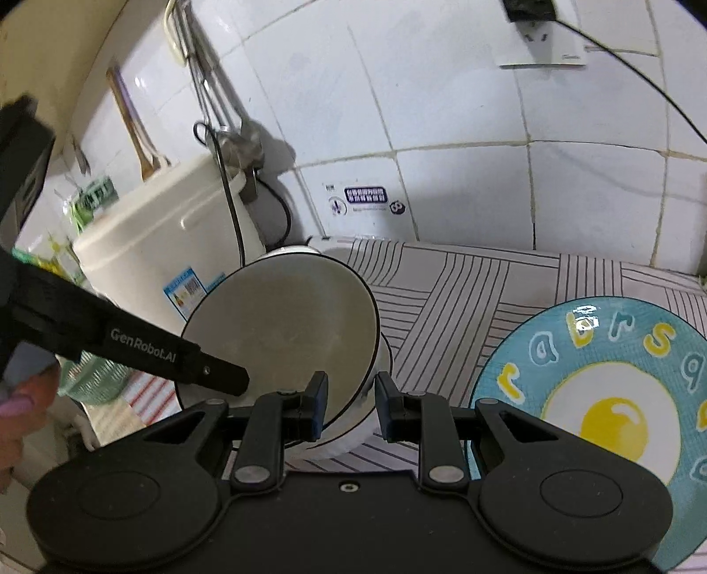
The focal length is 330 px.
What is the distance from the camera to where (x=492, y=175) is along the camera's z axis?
30.2 centimetres

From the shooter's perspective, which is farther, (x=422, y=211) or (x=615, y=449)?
(x=422, y=211)

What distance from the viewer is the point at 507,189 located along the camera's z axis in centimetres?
30.4

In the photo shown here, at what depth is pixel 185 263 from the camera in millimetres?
357

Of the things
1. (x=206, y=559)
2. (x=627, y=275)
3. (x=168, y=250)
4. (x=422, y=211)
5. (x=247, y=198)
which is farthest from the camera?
(x=247, y=198)

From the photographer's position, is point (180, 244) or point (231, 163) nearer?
point (180, 244)

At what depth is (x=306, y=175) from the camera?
0.432 meters

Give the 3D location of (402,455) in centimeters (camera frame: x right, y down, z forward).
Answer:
(3.8, 10.7, 21.6)

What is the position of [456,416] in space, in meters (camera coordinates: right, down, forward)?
(0.030, 0.032, 0.086)

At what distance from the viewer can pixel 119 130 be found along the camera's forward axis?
58.0cm

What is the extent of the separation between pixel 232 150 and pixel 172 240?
139 millimetres

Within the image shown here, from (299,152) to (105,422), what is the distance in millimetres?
476

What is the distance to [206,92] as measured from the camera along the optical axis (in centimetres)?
36.8

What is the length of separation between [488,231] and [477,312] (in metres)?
0.117

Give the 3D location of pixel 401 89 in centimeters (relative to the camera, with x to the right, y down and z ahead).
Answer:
(5.3, -22.1, 28.2)

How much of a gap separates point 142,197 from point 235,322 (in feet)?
0.859

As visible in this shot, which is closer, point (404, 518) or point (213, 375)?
point (404, 518)

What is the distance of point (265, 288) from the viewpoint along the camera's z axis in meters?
0.186

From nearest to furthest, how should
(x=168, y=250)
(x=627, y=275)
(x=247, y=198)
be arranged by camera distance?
(x=627, y=275), (x=168, y=250), (x=247, y=198)

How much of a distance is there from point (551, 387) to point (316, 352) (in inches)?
6.21

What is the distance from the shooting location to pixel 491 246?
0.361 metres

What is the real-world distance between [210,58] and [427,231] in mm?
394

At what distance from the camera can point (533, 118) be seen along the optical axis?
0.772ft
